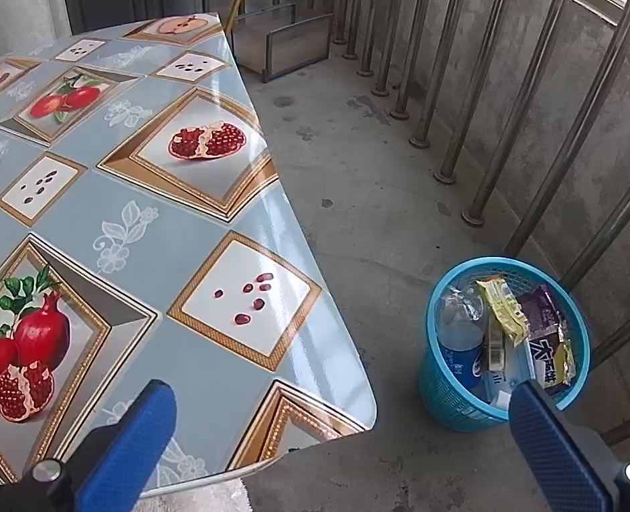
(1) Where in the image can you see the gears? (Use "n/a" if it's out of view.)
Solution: n/a
(2) I want to know how far the table at (84, 237) is from the spot at (72, 302). (in centimeters)
(Use "n/a" if it's out of view.)
Solution: 5.1
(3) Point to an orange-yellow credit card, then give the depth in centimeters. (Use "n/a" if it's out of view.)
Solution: n/a
(4) camera to the yellow wrapper distance pls
(in centimeters)
(Use "n/a" if it's out of view.)
Solution: 49.2
(5) Point to the metal railing. (Use "n/a" if it's out of view.)
Solution: (614, 55)
(6) Find a purple wrapper and give the pixel. (Use "n/a" if it's out of view.)
Solution: (542, 322)
